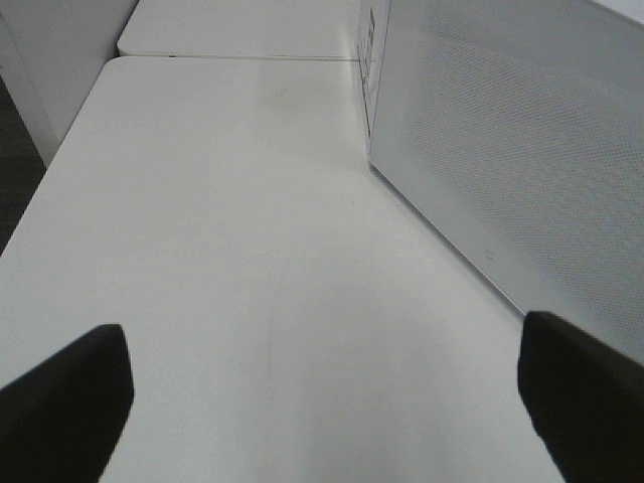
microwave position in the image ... Not in view
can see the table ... Yes
